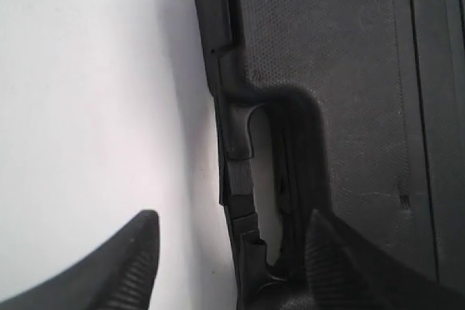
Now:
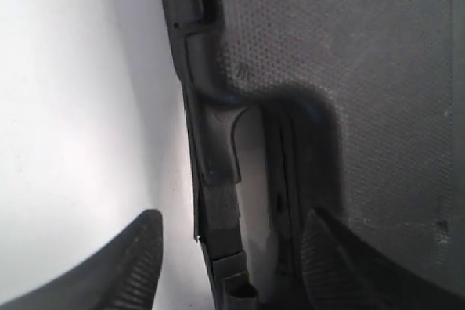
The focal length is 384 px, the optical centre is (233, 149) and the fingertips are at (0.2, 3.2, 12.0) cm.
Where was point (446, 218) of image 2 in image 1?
[407, 192]
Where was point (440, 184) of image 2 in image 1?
[399, 165]
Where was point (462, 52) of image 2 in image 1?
[407, 71]
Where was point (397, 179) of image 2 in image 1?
[365, 158]
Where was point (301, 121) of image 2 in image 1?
[296, 115]
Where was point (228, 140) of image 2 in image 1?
[246, 127]
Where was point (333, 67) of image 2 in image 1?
[316, 75]
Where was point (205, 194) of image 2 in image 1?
[229, 167]
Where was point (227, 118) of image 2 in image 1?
[245, 112]
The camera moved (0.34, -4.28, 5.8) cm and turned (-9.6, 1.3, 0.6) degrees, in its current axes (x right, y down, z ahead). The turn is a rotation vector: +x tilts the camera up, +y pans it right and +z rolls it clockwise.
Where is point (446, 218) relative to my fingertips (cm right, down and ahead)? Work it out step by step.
Match in image 1: (407, 192)
Lens distortion: small
Without the rotation = (407, 192) rotated by (9.6, -1.3, -0.6) degrees = (396, 126)
Disparity in y = 126 - 218 = -92 px
Pixels from centre = 126 - 149 = -23 px
Depth = (focal length * move down - pixels from centre * move ahead) / disparity = (384 * (-4.28) - (-23) * 5.8) / (-92) = (-1643.52 - (-133.4)) / (-92) = -1510.12 / (-92) = 16.4 cm
Right of the camera = (x - centre x) * depth / focal length = (446 - 233) * 16.4 / 384 = 9.1 cm
Down from the camera = (y - centre y) * depth / focal length = (218 - 149) * 16.4 / 384 = 2.9 cm
From the fingertips = (right, down, depth) - fingertips = (9.1, 2.9, 16.4) - (0.2, 3.2, 12.0) = (8.9, -0.3, 4.4) cm
Between the fingers? no
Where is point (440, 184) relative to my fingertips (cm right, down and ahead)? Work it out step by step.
Match in image 1: (399, 165)
Lens distortion: small
Without the rotation = (399, 165) rotated by (9.6, -1.3, -0.6) degrees = (390, 99)
Disparity in y = 99 - 184 = -85 px
Pixels from centre = 99 - 149 = -50 px
Depth = (focal length * move down - pixels from centre * move ahead) / disparity = (384 * (-4.28) - (-50) * 5.8) / (-85) = (-1643.52 - (-290)) / (-85) = -1353.52 / (-85) = 15.9 cm
Right of the camera ≈ 8.4 cm
Down from the camera ≈ 1.4 cm
From the fingertips = (right, down, depth) - fingertips = (8.4, 1.4, 15.9) - (0.2, 3.2, 12.0) = (8.2, -1.8, 3.9) cm
Between the fingers? no
